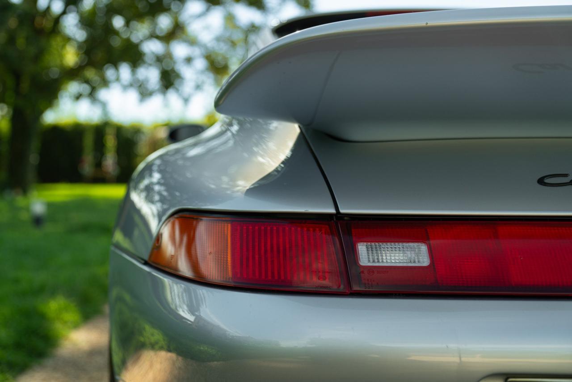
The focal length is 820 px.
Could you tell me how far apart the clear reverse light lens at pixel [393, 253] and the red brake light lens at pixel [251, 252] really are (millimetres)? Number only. 250
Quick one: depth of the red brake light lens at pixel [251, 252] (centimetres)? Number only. 146.3
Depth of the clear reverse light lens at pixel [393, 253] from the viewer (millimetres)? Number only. 1440
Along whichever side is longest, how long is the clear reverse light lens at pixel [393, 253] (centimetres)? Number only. 12.4
